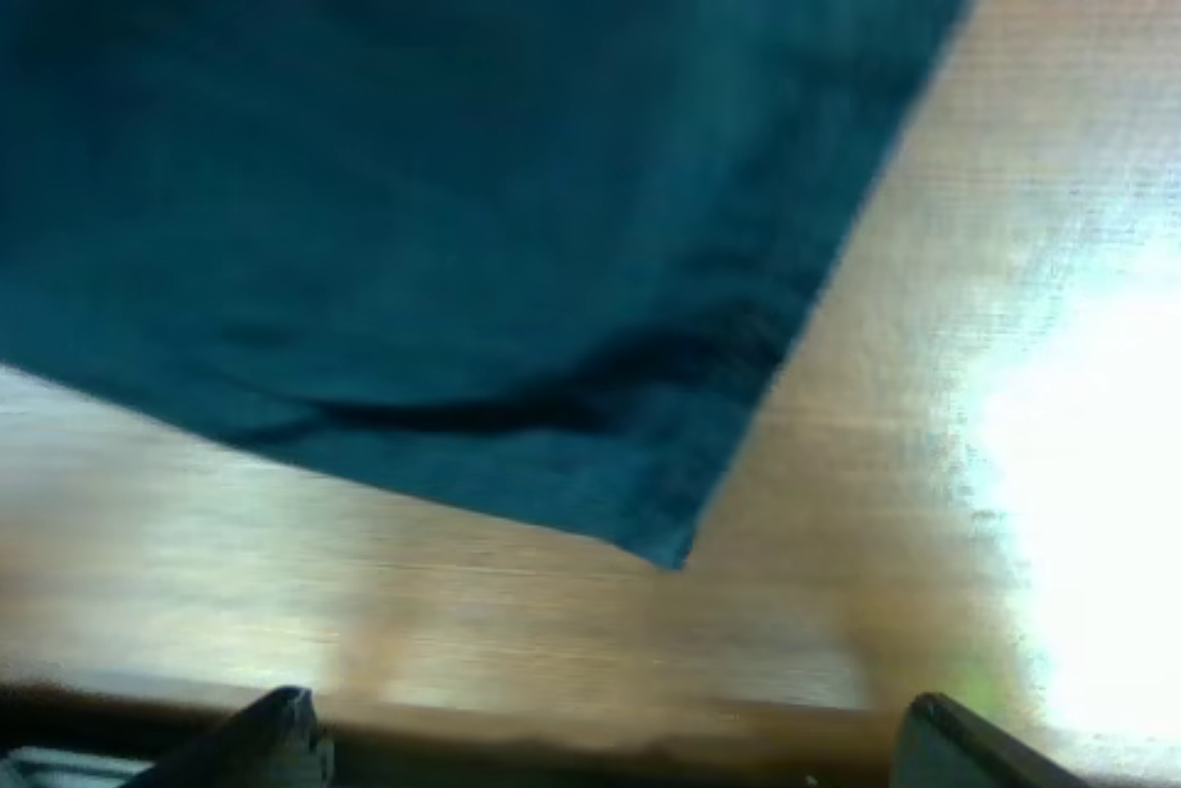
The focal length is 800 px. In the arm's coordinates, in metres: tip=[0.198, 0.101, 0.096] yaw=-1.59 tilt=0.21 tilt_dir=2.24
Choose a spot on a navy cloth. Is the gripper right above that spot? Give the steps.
Navy cloth: pixel (421, 236)
Spot straight below the gripper: (683, 354)
Offset right in the picture ≈ -0.059 m
Offset up in the picture ≈ 0.025 m
Picture right, in the arm's axes = (cos(yaw), sin(yaw)) = (cos(-1.59), sin(-1.59)) = (-0.019, -1.000)
Picture up, in the arm's axes = (-sin(yaw), cos(yaw)) = (1.000, -0.019)
Move = offset right × picture right + offset up × picture up = -0.059 × (-0.019, -1.000) + 0.025 × (1.000, -0.019) = (0.026, 0.059) m
Target = tip + move = (0.198, 0.101) + (0.026, 0.059) = (0.224, 0.160) m
Distance to move = √(0.026² + 0.059²) = 0.064 m
Lined up (within 0.02 m)? 0.064 ≥ 0.02, so no
